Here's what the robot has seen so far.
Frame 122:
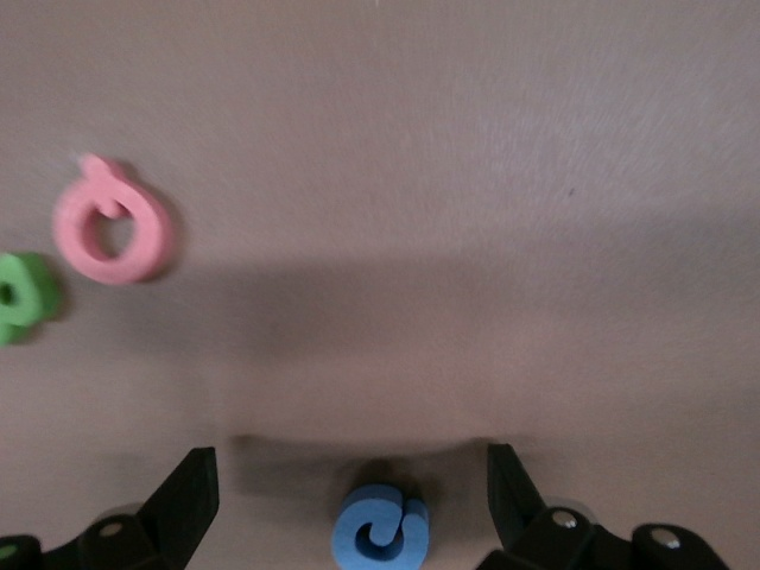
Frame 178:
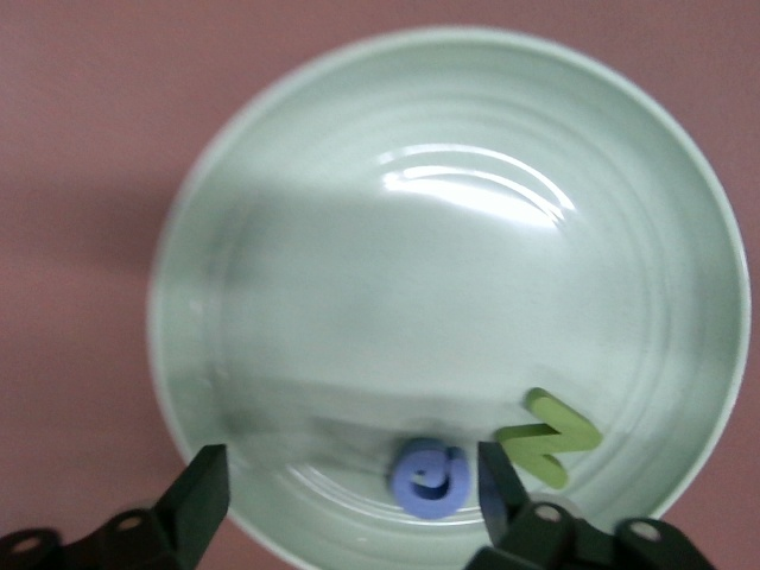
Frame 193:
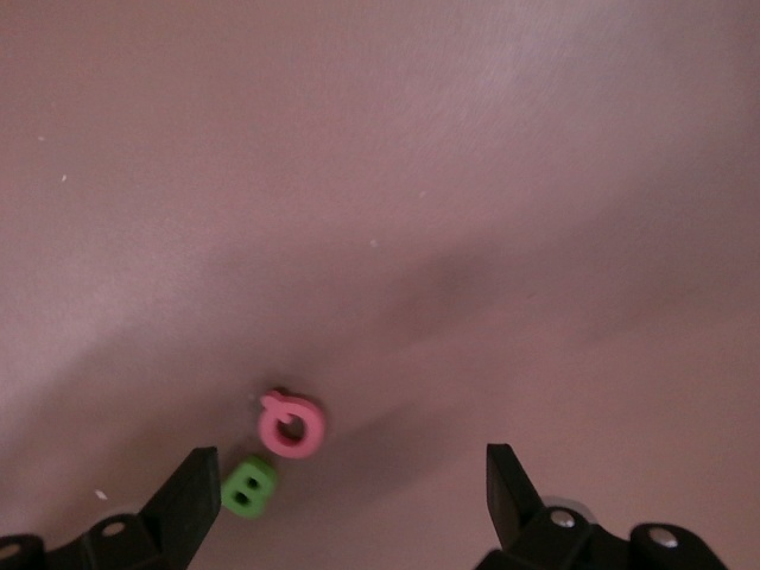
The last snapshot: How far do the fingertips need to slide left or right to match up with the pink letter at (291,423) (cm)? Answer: left 3.7 cm
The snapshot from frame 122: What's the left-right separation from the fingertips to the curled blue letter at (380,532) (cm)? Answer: right 1.0 cm
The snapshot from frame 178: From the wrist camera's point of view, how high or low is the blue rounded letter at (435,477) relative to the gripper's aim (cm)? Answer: down 1.3 cm
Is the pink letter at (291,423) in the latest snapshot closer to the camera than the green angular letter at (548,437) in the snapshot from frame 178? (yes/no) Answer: no
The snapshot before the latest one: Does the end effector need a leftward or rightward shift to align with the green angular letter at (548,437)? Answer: right
